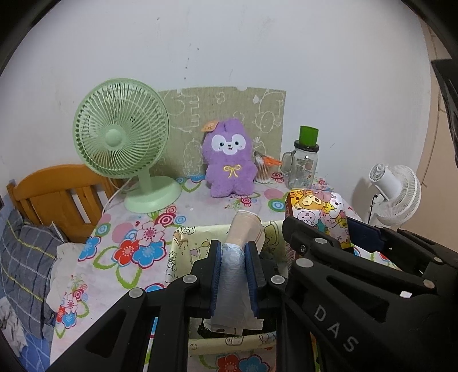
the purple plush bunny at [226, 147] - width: 12.3 centimetres
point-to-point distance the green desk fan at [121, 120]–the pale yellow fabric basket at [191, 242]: 24.8 centimetres
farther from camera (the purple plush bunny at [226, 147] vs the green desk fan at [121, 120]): the purple plush bunny
